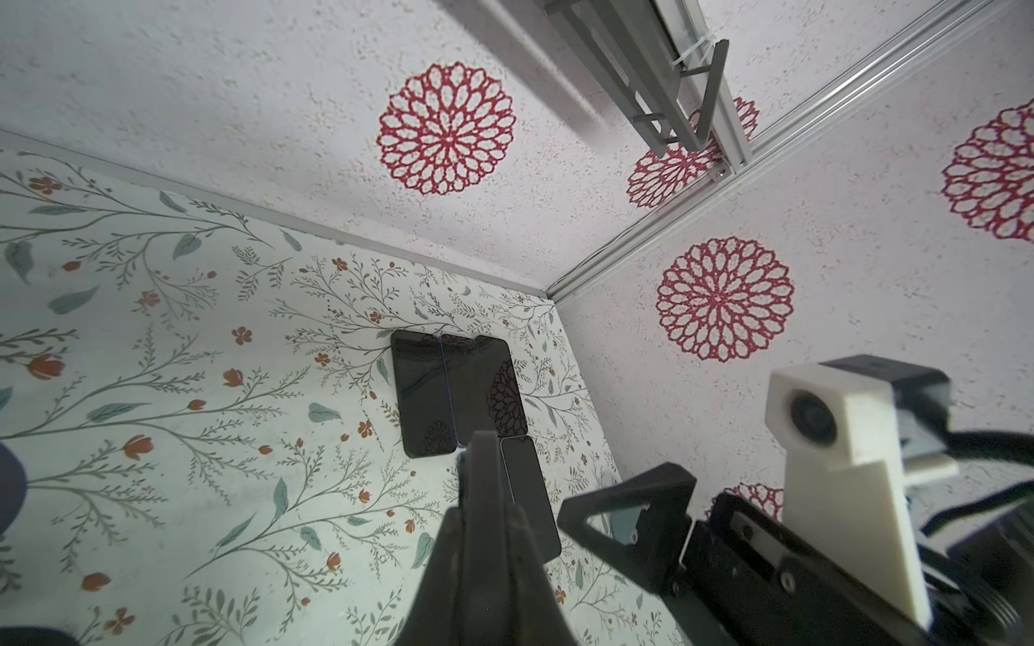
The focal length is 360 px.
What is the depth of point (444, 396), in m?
0.446
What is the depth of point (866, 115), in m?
0.524
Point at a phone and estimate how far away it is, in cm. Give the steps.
Location: (425, 411)
Edges: (415, 332), (431, 455)
Span in pixels = √((431 - 415)² + (455 - 332)²) = 124 px
True span ≈ 14.2 cm
Depth = focal length × true span / span in pixels = 360 × 14.2 / 124 = 41.2 cm
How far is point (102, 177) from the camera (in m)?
0.308
